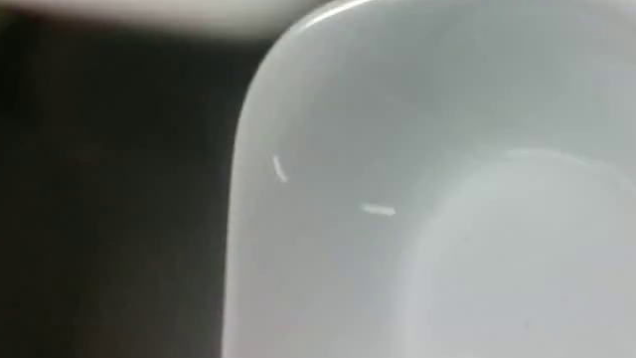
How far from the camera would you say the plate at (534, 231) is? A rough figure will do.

14 centimetres

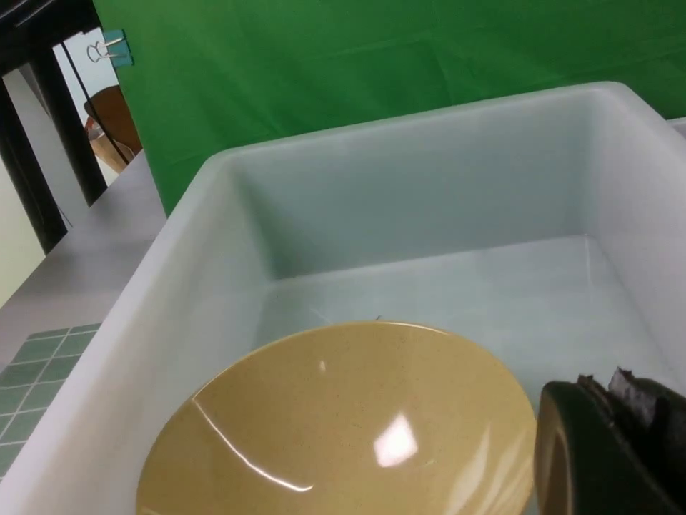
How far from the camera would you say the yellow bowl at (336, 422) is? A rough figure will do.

43 centimetres

